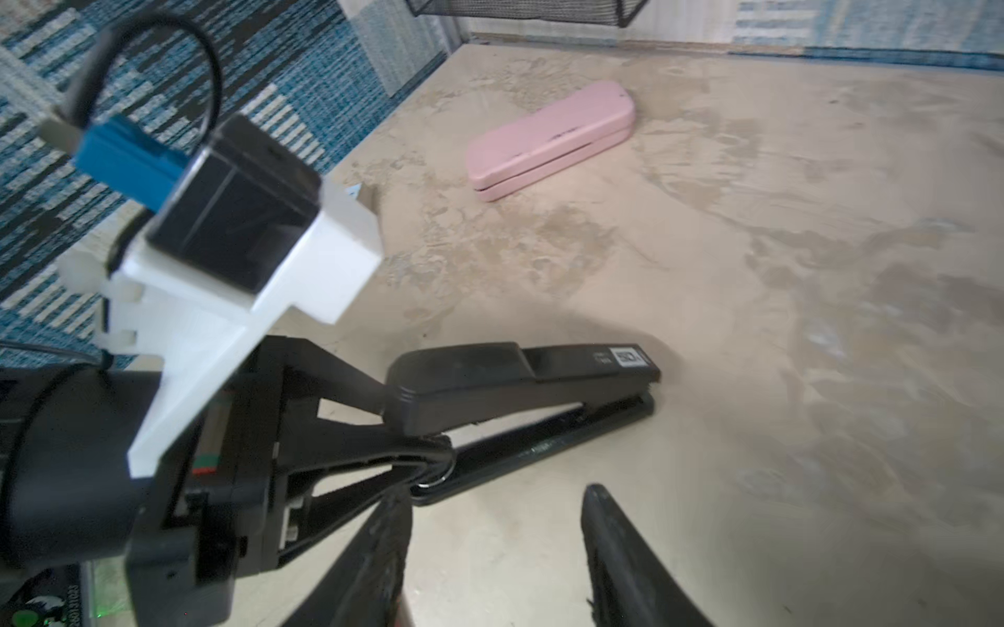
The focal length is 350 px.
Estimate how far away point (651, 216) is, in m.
0.288
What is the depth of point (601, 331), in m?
0.253
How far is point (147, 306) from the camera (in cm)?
9.6
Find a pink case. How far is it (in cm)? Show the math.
Location: (577, 127)
Opposite edges: (468, 176), (632, 101)
Size in the image = sqrt((632 - 468)^2 + (176 - 101)^2) = 180 px
Actual size: about 16.2 cm
Depth = focal length * actual size / size in the image = 350 * 16.2 / 180 = 31.5 cm
